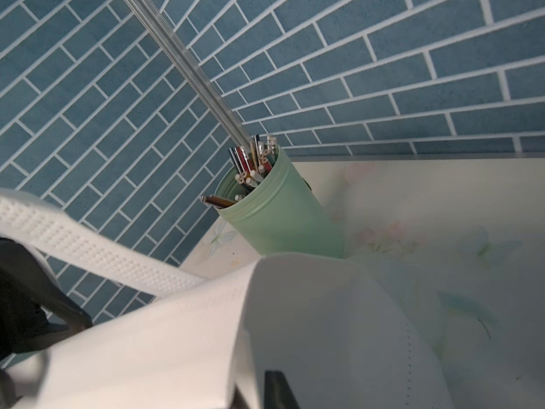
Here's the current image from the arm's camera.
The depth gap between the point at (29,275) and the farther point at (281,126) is fifty-two centimetres.
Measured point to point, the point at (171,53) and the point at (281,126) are thirty centimetres apart.
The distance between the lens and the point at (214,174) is seventy-nine centimetres.
